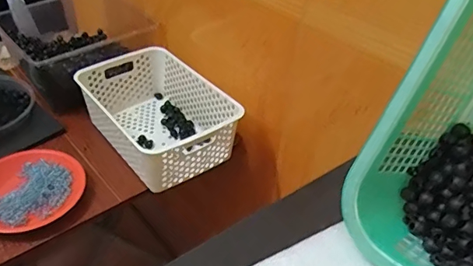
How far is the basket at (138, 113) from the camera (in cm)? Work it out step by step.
Opposite edges: (115, 57), (211, 169)
Real size ≈ 28.7 cm
Apparent size = √((211 - 115)² + (169 - 57)²) = 148 px
Focal length ≈ 440 px
Depth = focal length × real size / apparent size = 440 × 28.7 / 148 = 85.3 cm
